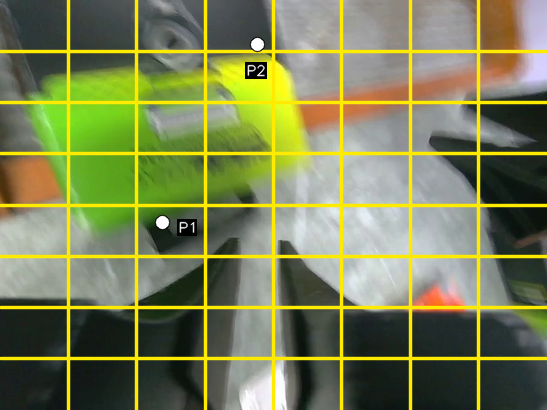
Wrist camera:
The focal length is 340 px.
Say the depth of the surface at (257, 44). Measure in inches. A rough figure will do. 5 inches
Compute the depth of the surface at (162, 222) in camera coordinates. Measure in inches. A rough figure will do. 5 inches
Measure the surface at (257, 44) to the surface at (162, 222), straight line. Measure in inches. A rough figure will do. 3 inches
